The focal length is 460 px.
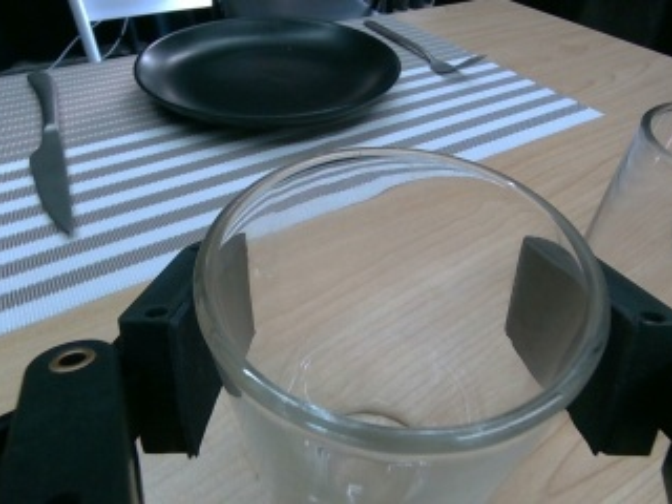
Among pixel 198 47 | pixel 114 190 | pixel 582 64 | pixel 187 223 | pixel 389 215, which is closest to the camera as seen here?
pixel 389 215

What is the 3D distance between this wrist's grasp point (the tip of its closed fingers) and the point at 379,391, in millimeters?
68

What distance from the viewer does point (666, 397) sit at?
72 mm

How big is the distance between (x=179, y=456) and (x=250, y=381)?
0.417ft

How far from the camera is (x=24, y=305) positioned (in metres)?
0.21

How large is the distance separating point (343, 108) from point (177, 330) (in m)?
0.27

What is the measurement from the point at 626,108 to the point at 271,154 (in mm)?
313

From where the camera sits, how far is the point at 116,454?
51mm

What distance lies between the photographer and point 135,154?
311 mm

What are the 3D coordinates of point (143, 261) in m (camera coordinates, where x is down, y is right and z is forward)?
(0.005, -0.100, 0.238)

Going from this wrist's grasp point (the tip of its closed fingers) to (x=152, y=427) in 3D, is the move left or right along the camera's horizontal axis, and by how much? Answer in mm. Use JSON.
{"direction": "left", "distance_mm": 41}

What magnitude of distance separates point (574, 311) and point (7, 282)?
25.1 cm

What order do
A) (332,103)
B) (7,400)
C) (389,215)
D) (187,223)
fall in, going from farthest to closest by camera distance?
(332,103), (187,223), (7,400), (389,215)

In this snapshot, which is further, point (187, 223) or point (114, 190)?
point (114, 190)

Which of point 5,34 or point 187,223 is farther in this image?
point 5,34

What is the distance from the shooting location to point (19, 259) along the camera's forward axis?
0.24 metres

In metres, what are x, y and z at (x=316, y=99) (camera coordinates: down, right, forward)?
(-0.122, -0.016, 0.365)

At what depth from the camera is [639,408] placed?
0.07m

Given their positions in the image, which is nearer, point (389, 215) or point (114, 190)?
point (389, 215)

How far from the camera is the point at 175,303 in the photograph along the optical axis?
0.246ft

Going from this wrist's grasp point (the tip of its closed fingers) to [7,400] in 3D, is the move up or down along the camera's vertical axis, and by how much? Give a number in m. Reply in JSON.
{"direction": "down", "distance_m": 0.051}

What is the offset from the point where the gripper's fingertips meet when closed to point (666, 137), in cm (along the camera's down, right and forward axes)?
(-4.6, 10.0, 3.7)

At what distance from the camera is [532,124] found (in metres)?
0.36

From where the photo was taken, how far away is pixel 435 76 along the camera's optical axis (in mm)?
424

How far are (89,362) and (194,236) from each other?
0.634 feet

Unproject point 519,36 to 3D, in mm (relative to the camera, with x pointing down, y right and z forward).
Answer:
(-245, 209, 514)

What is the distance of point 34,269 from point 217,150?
0.14 metres
